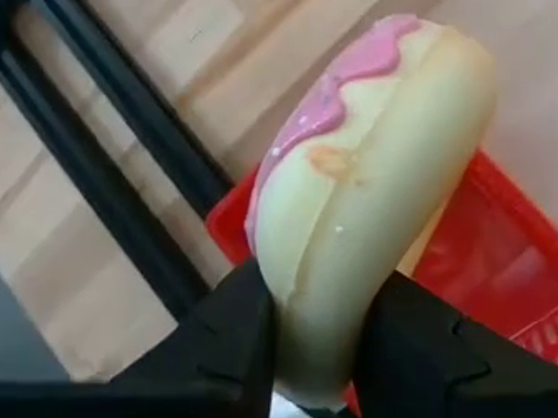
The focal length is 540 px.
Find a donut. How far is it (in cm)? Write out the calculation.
Pixel: (377, 140)
Edges: (277, 326), (438, 25)
Span in pixels = sqrt((438 - 277)**2 + (326 - 25)**2) = 341 px
True span ~ 5.4 cm
Depth = focal length * true span / span in pixels = 540 * 5.4 / 341 = 8.6 cm
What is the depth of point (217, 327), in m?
0.071
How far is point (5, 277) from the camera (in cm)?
38.7
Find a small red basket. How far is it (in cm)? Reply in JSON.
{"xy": [502, 267], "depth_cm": 23.8}
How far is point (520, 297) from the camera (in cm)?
23.7
